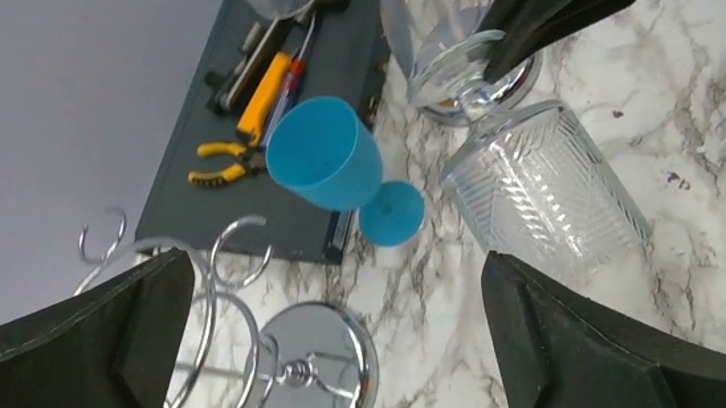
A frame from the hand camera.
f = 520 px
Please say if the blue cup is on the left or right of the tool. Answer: Left
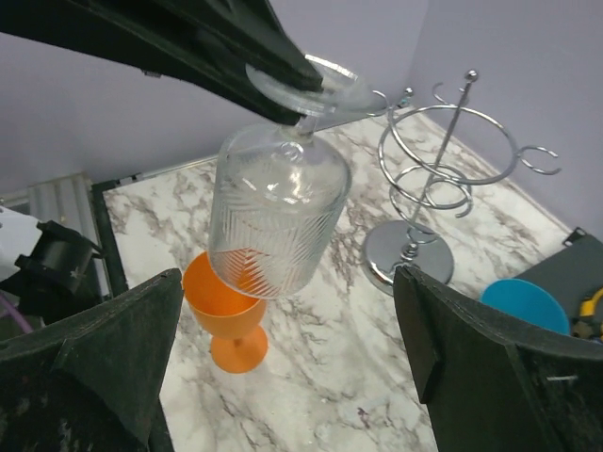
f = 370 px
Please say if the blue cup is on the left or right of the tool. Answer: Right
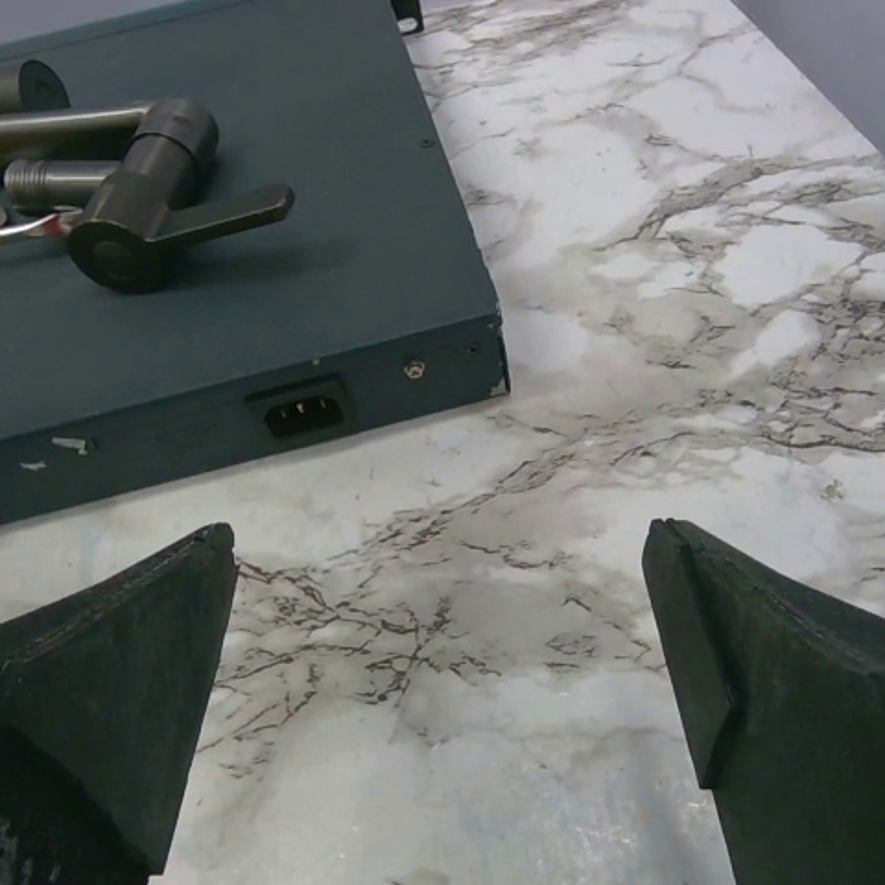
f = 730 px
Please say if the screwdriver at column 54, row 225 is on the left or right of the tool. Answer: Left
